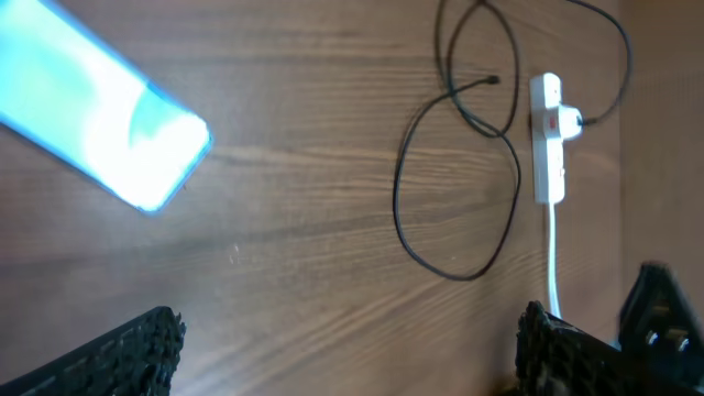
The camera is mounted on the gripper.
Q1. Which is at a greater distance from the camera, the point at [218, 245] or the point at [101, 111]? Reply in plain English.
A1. The point at [218, 245] sits farther back.

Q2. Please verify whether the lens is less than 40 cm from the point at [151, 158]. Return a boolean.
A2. true

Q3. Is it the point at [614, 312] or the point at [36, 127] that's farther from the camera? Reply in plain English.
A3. the point at [614, 312]

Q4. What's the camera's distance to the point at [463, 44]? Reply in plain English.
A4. Its depth is about 47.4 cm.

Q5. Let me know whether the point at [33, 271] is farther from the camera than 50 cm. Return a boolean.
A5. false

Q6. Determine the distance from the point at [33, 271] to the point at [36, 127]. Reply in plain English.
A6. Around 9.0 cm.

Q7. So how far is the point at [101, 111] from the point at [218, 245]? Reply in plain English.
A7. They're about 12.5 cm apart.

